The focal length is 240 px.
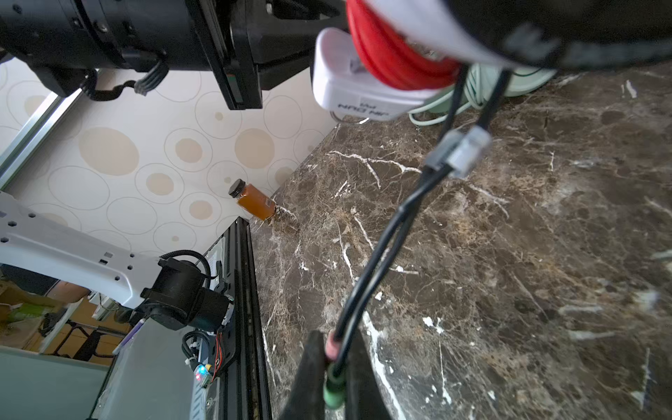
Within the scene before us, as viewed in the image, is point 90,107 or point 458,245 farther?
point 90,107

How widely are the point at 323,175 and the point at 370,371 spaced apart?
0.472 m

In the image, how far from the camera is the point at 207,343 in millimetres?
441

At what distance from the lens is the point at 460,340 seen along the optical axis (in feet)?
0.690

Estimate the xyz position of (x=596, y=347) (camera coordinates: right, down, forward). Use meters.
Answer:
(0.179, 0.090, 0.161)

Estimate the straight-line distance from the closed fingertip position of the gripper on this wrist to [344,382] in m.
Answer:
0.017

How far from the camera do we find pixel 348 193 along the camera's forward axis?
43.1 centimetres

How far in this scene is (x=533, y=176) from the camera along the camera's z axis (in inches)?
9.72

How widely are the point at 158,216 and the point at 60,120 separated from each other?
25.9 centimetres

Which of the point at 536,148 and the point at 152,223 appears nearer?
the point at 536,148

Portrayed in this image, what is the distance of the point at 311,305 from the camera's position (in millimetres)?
343

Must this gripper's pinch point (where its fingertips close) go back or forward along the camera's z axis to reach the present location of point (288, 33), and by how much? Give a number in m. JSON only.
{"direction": "forward", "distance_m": 0.048}

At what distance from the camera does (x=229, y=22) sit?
140 millimetres

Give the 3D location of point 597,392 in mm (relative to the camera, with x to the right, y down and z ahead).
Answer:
(168, 112, 151)

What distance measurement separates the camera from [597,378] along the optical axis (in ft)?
0.503

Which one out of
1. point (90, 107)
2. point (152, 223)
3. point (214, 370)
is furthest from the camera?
point (152, 223)

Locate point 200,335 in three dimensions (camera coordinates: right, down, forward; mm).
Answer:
(-273, 243, 474)

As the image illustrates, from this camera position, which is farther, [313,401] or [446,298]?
[446,298]

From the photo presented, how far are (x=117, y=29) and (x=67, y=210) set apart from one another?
66.9 cm

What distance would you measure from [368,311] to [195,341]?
400 mm

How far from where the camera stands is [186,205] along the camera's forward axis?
0.646 meters

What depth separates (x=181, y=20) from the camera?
133 mm

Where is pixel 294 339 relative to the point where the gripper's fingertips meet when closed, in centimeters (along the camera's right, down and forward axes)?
(-5.6, 12.2, 23.3)

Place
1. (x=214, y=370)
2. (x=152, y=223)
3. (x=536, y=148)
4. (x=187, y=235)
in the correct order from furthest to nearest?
1. (x=187, y=235)
2. (x=152, y=223)
3. (x=214, y=370)
4. (x=536, y=148)

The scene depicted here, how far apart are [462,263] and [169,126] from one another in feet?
2.144

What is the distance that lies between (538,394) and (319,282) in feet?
0.831

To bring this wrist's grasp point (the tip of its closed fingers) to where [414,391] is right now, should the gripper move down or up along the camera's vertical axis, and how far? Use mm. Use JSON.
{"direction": "down", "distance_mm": 105}
